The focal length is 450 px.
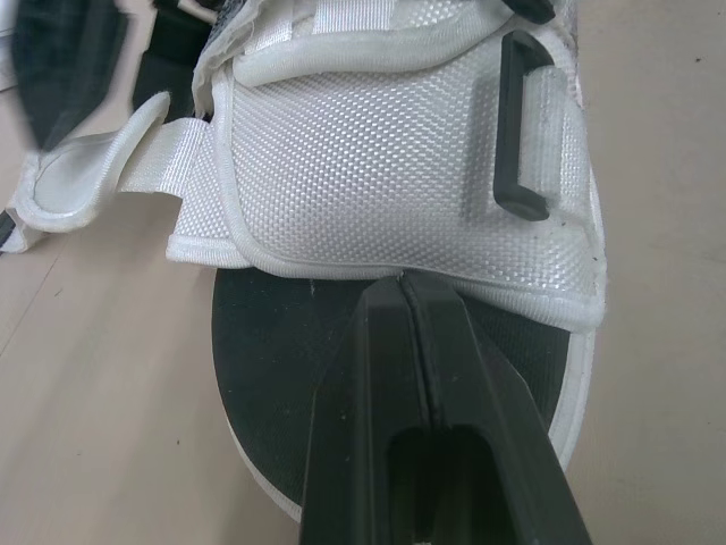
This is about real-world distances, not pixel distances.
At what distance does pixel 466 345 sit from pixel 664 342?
2.17 inches

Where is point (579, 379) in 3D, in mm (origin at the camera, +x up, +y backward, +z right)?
(-22, -92, 45)

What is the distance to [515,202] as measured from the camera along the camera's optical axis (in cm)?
7.8

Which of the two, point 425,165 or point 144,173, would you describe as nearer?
point 425,165

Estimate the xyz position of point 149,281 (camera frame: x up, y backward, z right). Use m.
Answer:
(-0.003, -0.172, -0.083)

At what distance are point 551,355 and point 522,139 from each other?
0.042 m

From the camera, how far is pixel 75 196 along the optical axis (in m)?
0.138

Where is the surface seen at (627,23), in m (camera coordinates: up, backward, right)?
(0.081, -0.143, 0.085)

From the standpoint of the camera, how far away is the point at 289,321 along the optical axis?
0.108m

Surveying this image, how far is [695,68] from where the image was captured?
125mm

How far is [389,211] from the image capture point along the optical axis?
0.091 metres

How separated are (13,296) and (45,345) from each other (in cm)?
5.0

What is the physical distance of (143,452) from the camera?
129 mm

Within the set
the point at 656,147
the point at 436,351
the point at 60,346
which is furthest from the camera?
the point at 60,346

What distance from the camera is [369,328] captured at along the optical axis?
6.6 centimetres

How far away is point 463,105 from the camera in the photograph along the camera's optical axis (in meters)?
0.090

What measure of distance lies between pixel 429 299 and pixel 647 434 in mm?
56

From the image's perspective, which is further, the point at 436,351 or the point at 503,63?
the point at 503,63

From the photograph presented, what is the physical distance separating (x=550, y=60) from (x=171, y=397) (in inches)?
5.22

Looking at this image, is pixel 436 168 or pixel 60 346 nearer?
pixel 436 168

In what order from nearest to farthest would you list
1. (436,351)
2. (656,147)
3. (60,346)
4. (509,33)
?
1. (436,351)
2. (509,33)
3. (656,147)
4. (60,346)

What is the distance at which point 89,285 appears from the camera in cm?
18.5

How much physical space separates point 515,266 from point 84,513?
13.6 centimetres
